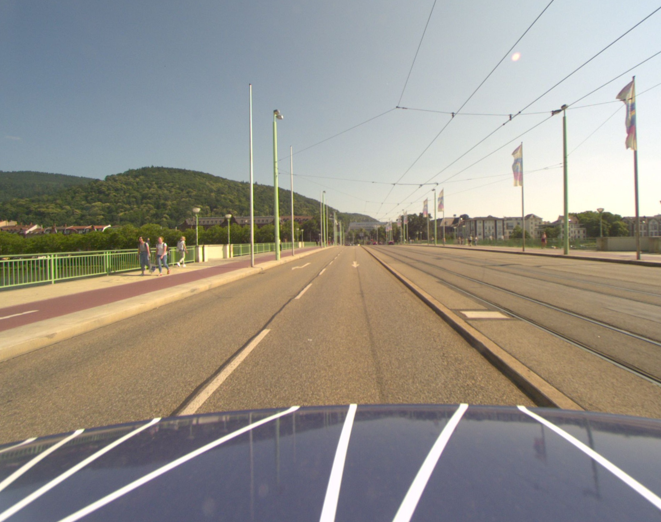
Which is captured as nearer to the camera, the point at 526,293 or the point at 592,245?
the point at 526,293

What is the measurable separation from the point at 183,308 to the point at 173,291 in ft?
6.85

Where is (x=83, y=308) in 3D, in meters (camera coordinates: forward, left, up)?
(8.26, 5.78, -1.10)

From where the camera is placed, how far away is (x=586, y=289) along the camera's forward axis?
876 centimetres

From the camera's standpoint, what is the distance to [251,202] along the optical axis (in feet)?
58.3

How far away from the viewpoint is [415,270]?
14961 millimetres

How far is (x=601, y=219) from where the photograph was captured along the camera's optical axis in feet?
80.4

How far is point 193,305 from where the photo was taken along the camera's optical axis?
941 centimetres

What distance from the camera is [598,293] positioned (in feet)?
27.0

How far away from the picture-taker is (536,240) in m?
34.5

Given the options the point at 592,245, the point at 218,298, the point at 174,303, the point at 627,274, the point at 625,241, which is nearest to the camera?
the point at 174,303

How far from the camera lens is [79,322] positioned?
702cm

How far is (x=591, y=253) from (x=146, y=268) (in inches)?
1094

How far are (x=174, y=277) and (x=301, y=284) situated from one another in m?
5.83

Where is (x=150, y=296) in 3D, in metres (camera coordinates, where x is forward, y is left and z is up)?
(9.77, 5.04, -0.98)

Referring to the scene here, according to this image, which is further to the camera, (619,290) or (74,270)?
(74,270)

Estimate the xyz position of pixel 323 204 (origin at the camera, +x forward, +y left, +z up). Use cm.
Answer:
(6168, 103, 1073)

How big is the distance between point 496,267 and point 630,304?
8866 millimetres

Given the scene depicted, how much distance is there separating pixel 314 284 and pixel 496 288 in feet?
20.4

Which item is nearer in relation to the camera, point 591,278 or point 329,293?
point 329,293

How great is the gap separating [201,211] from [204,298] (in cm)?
1273

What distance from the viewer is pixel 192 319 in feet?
25.3

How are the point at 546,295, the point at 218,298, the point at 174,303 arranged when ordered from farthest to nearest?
the point at 218,298 → the point at 174,303 → the point at 546,295
